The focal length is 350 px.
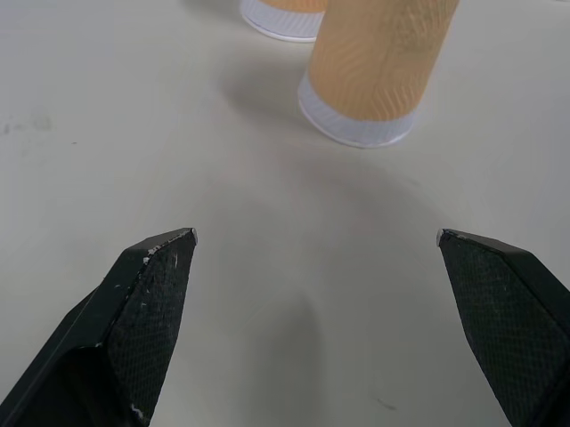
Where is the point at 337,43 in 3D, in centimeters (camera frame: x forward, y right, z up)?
(15.9, 2.4, 7.8)

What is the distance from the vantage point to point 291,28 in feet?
0.76

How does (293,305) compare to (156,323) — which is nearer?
(156,323)

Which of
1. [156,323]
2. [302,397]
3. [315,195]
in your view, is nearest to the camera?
[156,323]

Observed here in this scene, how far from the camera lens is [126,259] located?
72mm

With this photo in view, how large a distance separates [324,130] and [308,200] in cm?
4.7

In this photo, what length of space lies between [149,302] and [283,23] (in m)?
0.22

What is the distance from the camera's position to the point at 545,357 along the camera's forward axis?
6.0cm

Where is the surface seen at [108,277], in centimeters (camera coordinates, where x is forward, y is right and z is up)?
(6.7, -3.4, -1.2)

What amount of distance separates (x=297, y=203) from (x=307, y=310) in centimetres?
5.1

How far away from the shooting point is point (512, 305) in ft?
0.23

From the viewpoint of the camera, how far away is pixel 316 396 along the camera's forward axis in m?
0.13

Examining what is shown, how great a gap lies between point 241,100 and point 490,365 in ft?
0.56

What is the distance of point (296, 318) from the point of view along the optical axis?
0.14 m

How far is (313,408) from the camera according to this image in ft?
0.41

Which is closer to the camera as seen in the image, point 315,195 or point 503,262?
point 503,262

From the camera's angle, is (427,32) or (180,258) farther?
(427,32)

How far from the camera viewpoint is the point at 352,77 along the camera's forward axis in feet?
0.55

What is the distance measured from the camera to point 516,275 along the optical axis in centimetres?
6.9

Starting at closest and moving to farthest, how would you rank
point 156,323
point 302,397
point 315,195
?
point 156,323 → point 302,397 → point 315,195

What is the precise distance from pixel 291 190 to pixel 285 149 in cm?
2.6

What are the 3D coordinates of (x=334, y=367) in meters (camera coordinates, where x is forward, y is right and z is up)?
(0.132, 0.019, -0.058)

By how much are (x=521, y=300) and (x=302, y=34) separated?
0.22 metres
